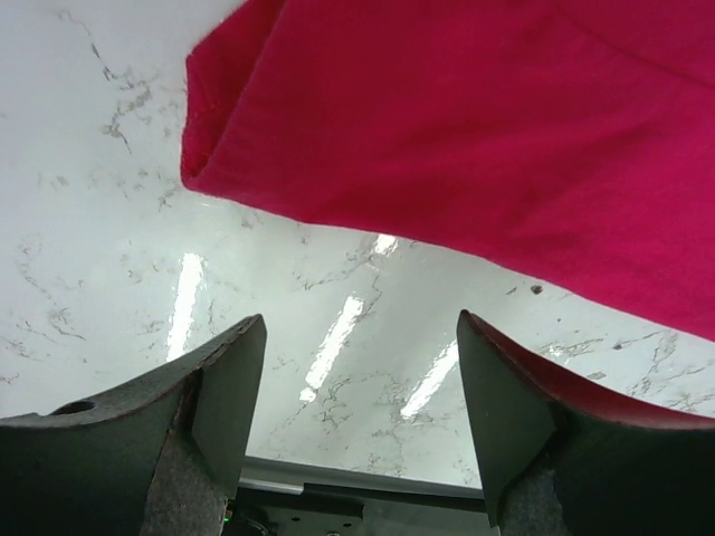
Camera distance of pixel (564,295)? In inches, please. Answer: approx. 8.2 in
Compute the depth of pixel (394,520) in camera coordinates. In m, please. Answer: approx. 0.353 m
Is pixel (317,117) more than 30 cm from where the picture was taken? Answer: no
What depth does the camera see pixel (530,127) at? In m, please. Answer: approx. 0.152 m
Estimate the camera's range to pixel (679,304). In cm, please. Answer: approx. 21.0 cm
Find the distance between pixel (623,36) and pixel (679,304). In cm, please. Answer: approx. 13.8 cm
